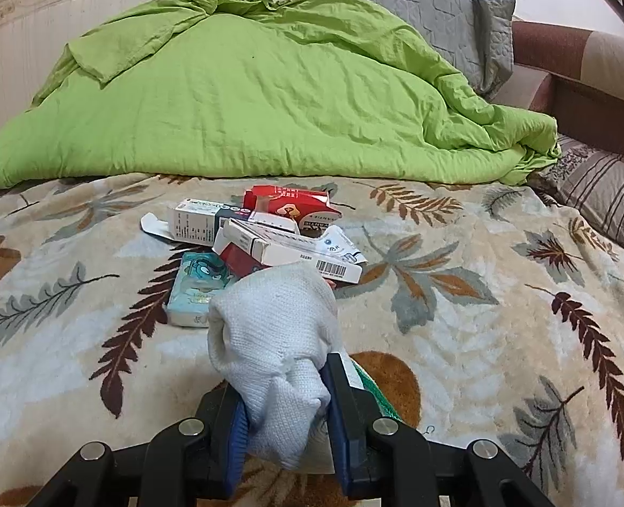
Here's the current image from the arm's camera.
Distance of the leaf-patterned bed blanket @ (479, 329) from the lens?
Approximately 23.0 centimetres.

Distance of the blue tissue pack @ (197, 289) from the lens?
Approximately 21.7 centimetres.

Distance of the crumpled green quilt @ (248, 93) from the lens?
Approximately 52.3 centimetres.

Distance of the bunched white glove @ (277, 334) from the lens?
Approximately 9.0 centimetres.

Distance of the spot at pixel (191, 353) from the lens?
Approximately 18.9 centimetres.

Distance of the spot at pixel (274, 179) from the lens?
Approximately 49.8 centimetres.

